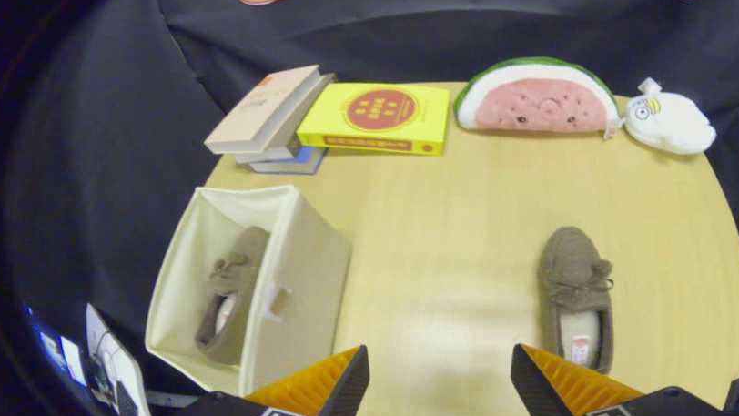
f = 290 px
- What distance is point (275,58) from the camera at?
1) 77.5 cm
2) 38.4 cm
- 1
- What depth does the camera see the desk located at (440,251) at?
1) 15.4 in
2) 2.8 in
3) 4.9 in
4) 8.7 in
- 1
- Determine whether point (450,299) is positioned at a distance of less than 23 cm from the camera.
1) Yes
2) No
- 2
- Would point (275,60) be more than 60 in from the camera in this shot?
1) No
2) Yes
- 1
